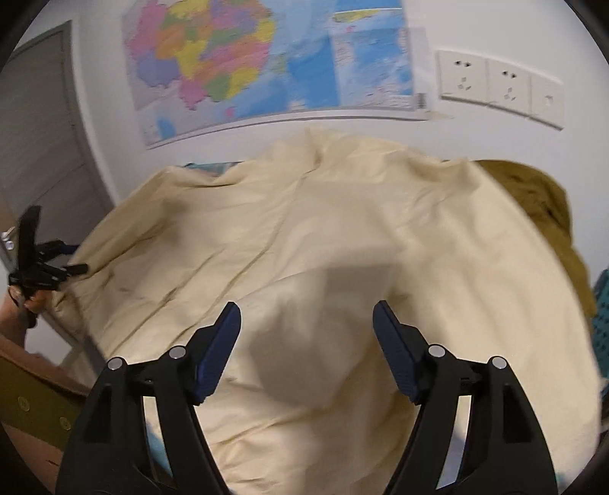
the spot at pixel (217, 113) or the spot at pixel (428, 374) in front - The spot at pixel (428, 374).
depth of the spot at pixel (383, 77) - 28.9 cm.
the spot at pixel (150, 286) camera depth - 25.4 cm.
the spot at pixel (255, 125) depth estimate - 46.1 cm.
